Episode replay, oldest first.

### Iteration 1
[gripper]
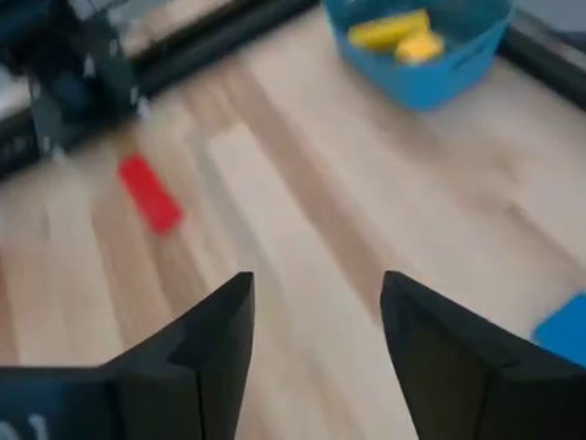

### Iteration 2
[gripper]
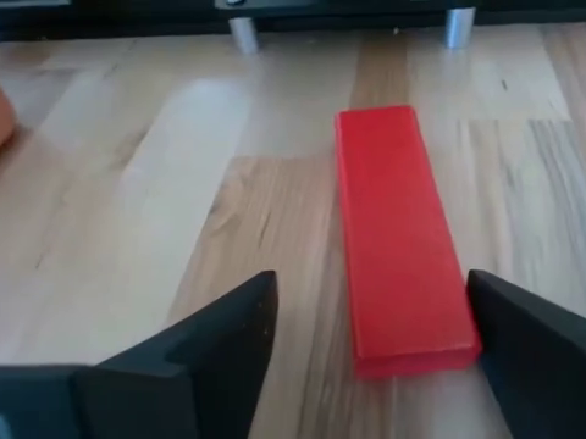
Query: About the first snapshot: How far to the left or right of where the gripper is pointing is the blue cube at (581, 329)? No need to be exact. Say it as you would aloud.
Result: sixteen centimetres right
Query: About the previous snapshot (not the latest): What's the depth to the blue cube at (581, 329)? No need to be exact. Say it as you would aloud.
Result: twenty-two centimetres
